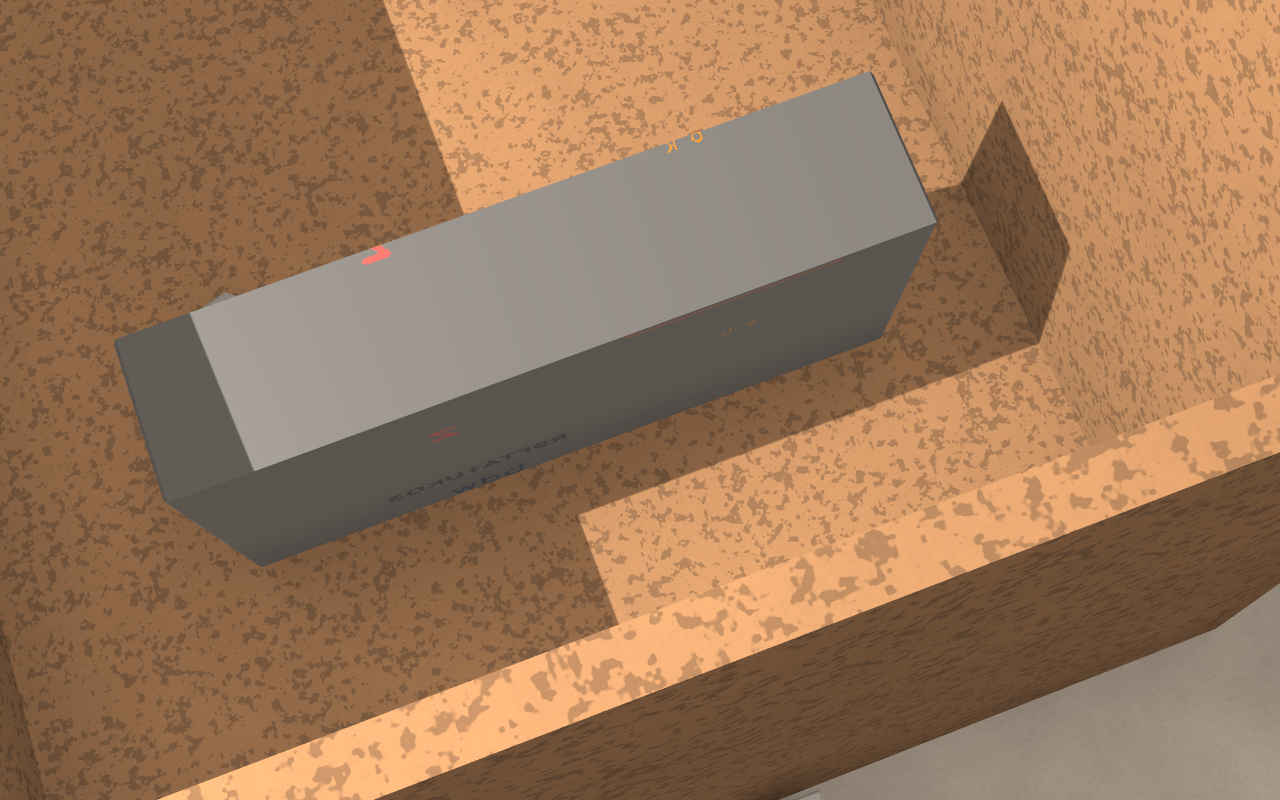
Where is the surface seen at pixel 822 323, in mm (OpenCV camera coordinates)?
(45, -19, 422)

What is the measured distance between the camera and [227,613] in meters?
0.444

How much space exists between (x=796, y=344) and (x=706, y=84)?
3.80 inches

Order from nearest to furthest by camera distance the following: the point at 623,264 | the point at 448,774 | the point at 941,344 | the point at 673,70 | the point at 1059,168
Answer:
the point at 448,774, the point at 623,264, the point at 1059,168, the point at 941,344, the point at 673,70

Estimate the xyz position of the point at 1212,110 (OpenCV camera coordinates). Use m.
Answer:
(0.105, -0.053, 0.316)

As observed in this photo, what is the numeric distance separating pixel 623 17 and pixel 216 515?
0.653ft

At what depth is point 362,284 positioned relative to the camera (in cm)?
37.0

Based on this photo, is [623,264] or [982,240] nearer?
[623,264]

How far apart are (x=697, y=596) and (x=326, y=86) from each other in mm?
312

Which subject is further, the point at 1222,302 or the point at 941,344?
the point at 941,344

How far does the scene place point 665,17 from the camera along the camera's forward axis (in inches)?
19.55

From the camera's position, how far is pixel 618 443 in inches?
17.91

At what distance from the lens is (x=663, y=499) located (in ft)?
1.475

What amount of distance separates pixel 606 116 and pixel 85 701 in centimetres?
21.1

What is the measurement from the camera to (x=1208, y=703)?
43.0 centimetres

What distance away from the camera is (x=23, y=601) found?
0.447 m

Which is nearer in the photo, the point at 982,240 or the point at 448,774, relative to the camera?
the point at 448,774

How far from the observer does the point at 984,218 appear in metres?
0.467

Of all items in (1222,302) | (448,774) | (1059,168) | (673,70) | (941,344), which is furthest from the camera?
(673,70)

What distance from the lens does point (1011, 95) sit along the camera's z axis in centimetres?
41.4

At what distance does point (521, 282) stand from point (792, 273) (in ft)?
0.192

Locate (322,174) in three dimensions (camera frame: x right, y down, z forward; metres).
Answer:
(-0.089, -0.063, 0.484)

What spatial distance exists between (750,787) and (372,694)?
0.112 metres
